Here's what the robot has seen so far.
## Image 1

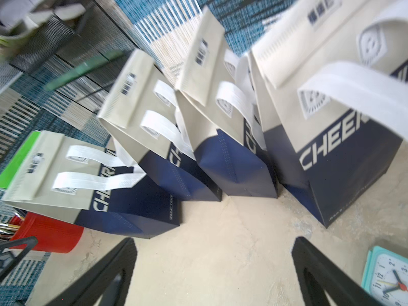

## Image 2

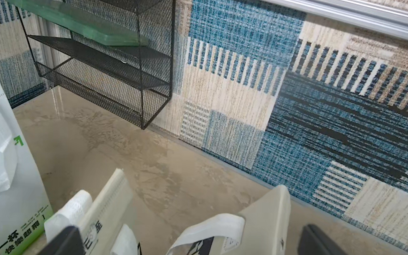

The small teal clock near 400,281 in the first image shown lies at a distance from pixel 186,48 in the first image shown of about 65.5cm.
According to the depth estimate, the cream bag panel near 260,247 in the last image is 21.6cm from the camera.
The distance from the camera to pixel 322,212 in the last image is 60.6cm.
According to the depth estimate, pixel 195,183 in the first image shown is 30.9cm from the camera.
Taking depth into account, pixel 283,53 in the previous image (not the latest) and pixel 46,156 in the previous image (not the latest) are 35.0cm apart.
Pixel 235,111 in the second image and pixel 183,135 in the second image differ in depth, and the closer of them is pixel 235,111 in the second image.
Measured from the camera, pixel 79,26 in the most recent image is 44.2cm away.
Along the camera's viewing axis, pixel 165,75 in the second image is 61.4cm out.
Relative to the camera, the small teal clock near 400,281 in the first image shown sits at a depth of 18.4cm.
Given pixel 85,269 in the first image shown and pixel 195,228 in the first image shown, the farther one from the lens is pixel 85,269 in the first image shown.
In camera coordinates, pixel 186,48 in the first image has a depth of 56.4cm.
